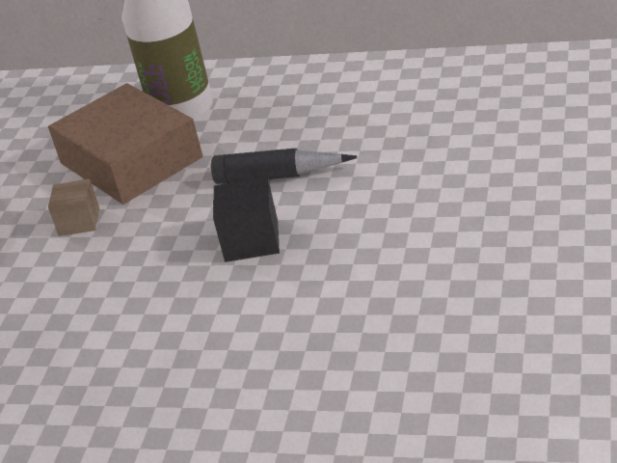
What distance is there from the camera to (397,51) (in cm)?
86.8

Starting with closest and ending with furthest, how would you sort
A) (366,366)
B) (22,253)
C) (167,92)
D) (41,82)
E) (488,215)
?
(366,366) < (488,215) < (22,253) < (167,92) < (41,82)

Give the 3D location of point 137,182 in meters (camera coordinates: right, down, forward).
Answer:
(-0.107, -0.030, 0.773)

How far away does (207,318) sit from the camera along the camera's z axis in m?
0.672

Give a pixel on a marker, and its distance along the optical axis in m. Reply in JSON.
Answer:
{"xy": [271, 164], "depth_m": 0.756}

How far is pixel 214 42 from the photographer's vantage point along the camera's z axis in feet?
3.881

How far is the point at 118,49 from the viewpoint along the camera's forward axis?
1209mm

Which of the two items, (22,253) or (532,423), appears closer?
(532,423)

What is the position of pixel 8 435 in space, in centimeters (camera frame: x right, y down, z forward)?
(-15.2, 10.3, 62.6)

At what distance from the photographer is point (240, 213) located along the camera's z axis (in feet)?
2.261

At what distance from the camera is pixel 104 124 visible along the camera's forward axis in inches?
31.24

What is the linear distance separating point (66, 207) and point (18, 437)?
6.66 inches

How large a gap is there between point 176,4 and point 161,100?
6.8 centimetres

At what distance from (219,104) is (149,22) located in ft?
0.274

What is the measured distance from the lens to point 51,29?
3.965ft

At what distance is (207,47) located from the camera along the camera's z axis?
1188 mm

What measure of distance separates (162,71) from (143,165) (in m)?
0.079

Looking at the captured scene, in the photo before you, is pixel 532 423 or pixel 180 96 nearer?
pixel 532 423
